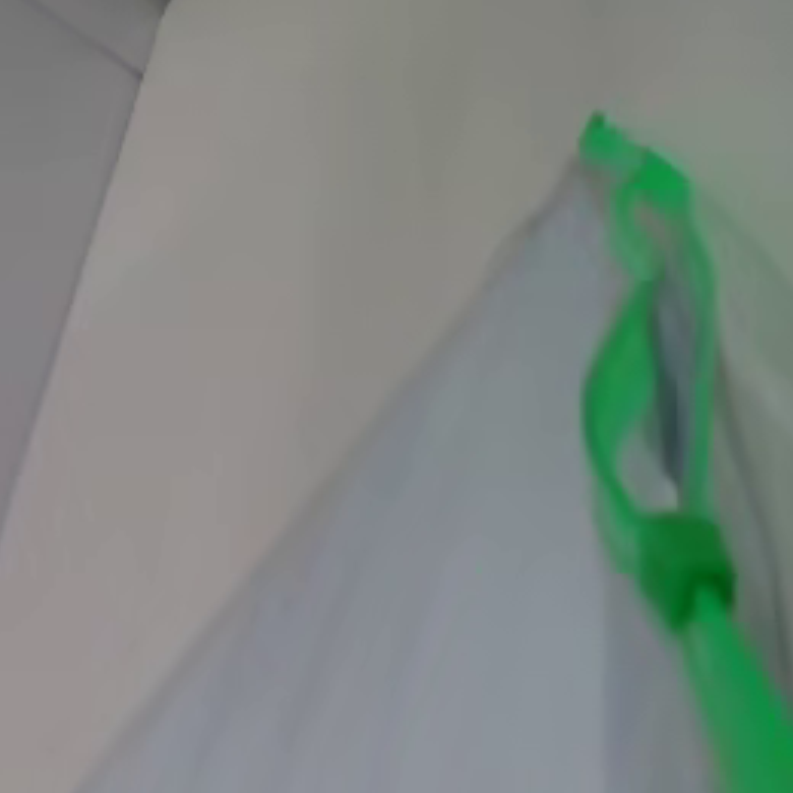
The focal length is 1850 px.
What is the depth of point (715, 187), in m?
0.379
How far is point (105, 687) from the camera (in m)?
0.479
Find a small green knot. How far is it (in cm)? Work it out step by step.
Pixel: (684, 568)
Endpoints: (637, 587), (724, 541)
Size in the image = sqrt((724 - 637)^2 + (587 - 541)^2) = 98 px
Actual size ≈ 1.7 cm
Depth = focal length * actual size / size in the image = 1850 * 1.7 / 98 = 32.1 cm
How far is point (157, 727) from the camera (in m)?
0.437
